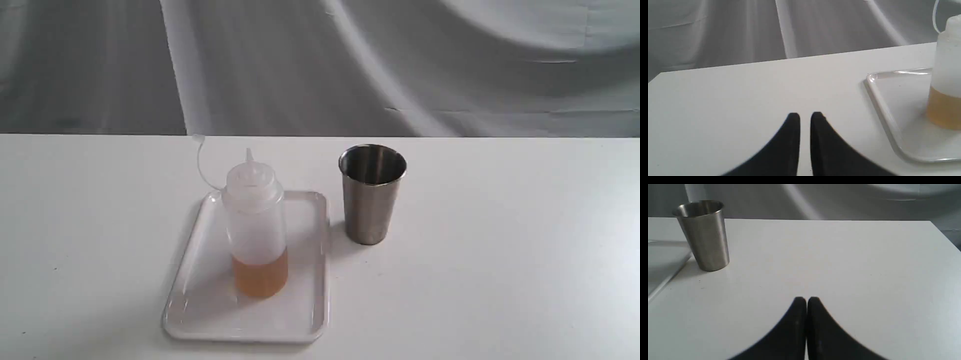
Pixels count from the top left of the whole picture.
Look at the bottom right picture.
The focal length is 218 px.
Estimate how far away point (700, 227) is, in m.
0.391
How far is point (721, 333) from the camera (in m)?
0.320
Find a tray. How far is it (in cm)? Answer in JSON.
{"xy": [663, 267], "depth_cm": 45.8}
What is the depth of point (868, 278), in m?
0.440
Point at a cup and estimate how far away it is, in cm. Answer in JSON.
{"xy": [704, 235], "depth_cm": 40.2}
